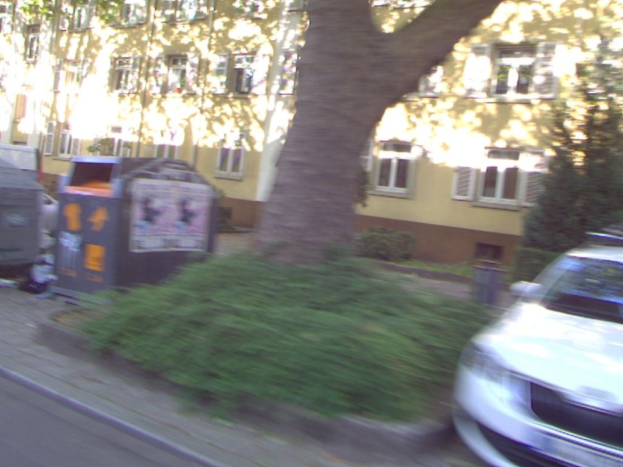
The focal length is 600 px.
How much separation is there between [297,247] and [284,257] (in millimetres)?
160

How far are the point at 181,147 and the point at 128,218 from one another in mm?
17581

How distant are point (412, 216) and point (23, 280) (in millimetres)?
12211

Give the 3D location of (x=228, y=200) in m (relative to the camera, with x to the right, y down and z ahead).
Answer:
(-3.07, -1.19, 22.34)

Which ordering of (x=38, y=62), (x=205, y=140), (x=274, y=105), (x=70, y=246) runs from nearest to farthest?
(x=70, y=246) < (x=274, y=105) < (x=205, y=140) < (x=38, y=62)

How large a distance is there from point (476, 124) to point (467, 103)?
0.68 meters

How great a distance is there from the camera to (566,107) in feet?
43.6

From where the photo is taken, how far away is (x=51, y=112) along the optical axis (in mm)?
28758

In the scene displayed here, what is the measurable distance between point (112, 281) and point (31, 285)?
6.56ft

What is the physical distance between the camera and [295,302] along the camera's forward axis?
5352 millimetres

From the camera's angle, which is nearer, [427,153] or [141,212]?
[141,212]

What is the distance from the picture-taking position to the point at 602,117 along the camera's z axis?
12.8m

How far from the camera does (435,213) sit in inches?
704

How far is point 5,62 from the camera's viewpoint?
102 feet

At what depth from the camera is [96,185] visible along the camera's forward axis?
7497 millimetres

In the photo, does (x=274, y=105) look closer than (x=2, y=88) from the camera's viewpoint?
Yes

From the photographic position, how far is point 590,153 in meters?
12.9

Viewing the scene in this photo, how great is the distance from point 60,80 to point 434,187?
19.6 meters

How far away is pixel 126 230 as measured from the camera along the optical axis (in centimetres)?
682

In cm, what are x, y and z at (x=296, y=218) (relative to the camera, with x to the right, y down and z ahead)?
(-15, -15, 604)

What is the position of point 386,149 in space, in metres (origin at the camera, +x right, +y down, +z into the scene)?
(2.88, -3.09, 22.38)

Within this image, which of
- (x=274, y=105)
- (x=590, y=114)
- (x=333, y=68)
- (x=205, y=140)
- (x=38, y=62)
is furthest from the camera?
(x=38, y=62)
